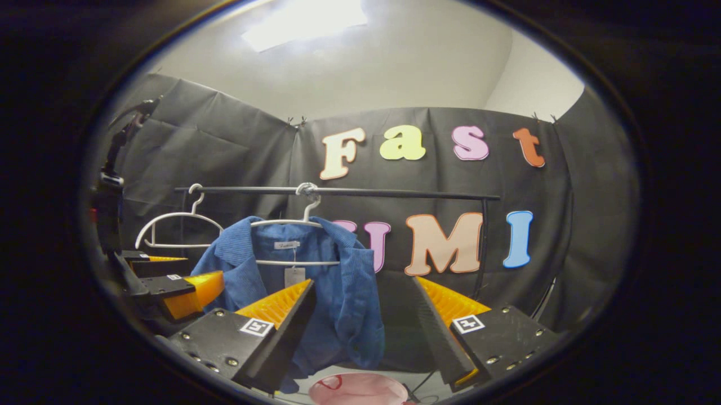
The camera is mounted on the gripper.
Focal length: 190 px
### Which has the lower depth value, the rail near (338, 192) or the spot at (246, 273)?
the spot at (246, 273)

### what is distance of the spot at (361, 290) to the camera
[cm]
about 35.5cm

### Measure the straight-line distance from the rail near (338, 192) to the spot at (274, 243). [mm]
about 189mm

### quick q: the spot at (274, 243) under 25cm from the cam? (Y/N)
N

